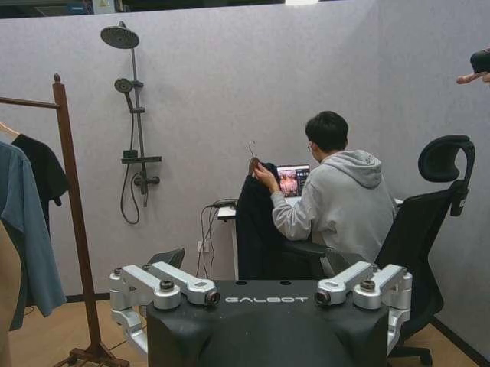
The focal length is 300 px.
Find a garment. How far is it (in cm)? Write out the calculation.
Position in the image: (21, 210)
Endpoints: (22, 152), (37, 307)
Span in pixels = √((37 - 22)² + (307 - 152)²) = 156 px
True span ≈ 56.2 cm
Distance from the camera = focal length · true span / span in pixels = 300 · 56.2 / 156 = 108.1 cm
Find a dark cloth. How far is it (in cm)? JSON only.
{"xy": [51, 181], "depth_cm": 115.3}
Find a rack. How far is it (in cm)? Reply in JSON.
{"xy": [97, 353], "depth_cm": 156.2}
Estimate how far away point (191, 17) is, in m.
2.132
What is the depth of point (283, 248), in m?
1.296
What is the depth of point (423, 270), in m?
1.266
